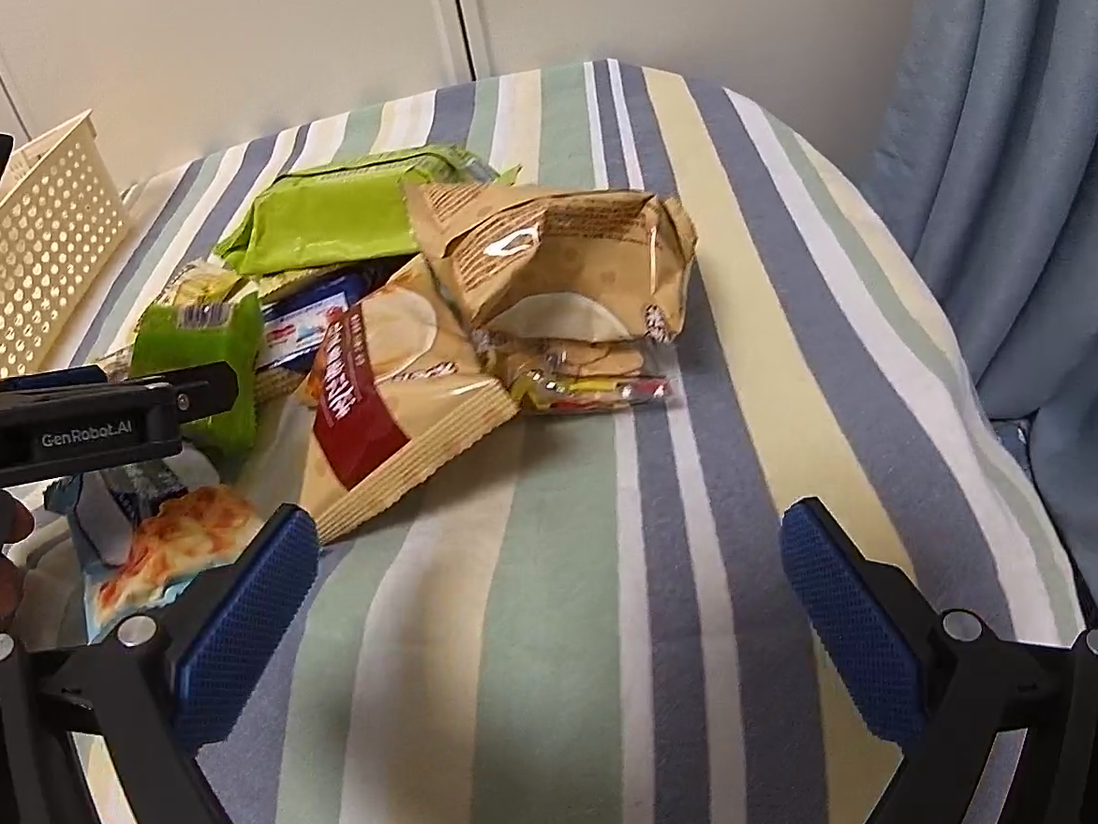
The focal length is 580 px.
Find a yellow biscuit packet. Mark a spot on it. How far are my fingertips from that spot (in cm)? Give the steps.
Where the fingertips would meet: pixel (553, 502), depth ≈ 12.9 cm
Yellow biscuit packet: pixel (402, 394), depth ≈ 15.6 cm
Forward = object depth - fingertip depth = 15.6 - 12.9 = 2.7 cm
Right of the fingertips ≈ -4.1 cm
Down from the fingertips ≈ -2.2 cm
Total distance = √(forward² + right² + down²) = √(2.7² + (-4.1)² + (-2.2)²) = 5.4 cm
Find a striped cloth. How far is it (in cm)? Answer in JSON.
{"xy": [558, 702], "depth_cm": 11.3}
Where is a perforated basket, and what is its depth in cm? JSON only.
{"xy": [59, 220], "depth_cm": 28.5}
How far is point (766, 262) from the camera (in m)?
0.250
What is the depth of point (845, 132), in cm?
45.9
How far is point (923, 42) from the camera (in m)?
0.310
